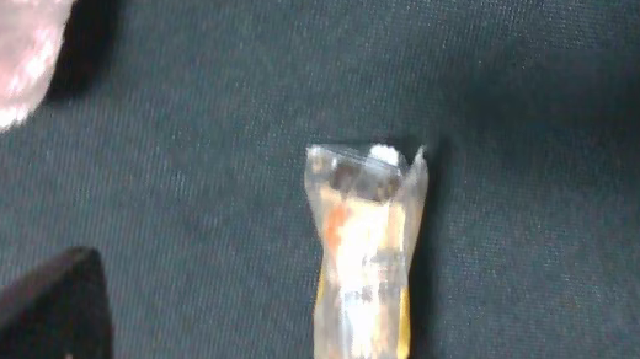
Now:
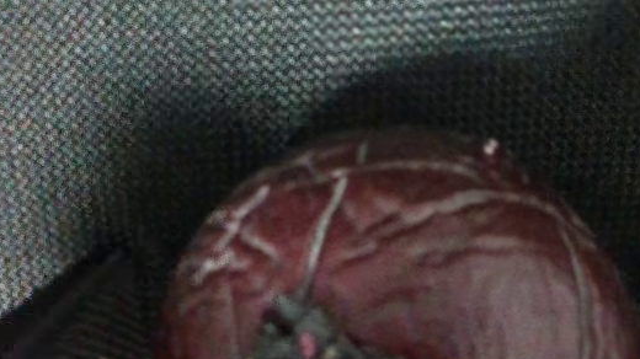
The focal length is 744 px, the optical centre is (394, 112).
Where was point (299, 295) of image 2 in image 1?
out of view
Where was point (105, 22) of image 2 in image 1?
out of view
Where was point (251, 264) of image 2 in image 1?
out of view
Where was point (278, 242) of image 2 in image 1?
out of view
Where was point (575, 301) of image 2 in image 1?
out of view
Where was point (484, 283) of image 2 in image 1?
out of view
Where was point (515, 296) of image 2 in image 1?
out of view
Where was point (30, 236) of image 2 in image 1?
out of view
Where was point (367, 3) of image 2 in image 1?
out of view
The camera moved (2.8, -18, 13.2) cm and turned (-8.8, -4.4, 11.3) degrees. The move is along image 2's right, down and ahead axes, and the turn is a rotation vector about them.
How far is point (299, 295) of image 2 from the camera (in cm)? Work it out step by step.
In image 1: out of view, so can't triangulate
Depth ~ 7.8 cm
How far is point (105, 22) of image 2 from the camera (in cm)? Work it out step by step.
In image 1: out of view, so can't triangulate
Depth ~ 10.8 cm
